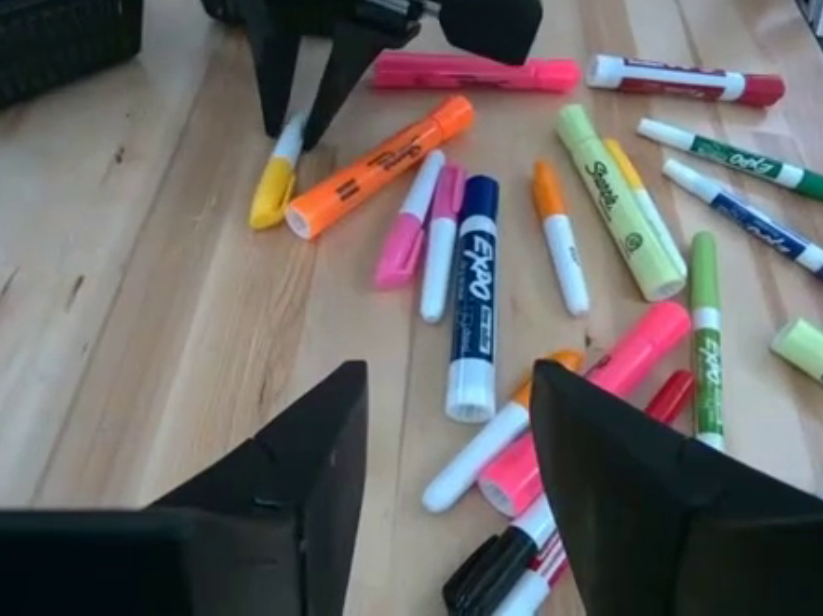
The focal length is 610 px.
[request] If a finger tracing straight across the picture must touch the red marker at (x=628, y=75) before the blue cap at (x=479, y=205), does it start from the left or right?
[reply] right
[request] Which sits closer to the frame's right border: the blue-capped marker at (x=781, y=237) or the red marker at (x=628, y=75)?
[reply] the blue-capped marker
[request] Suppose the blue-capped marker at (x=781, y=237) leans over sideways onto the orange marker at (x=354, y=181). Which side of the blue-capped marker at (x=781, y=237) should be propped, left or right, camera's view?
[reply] left
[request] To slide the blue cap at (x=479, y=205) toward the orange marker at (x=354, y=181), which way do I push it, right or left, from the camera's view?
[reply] left
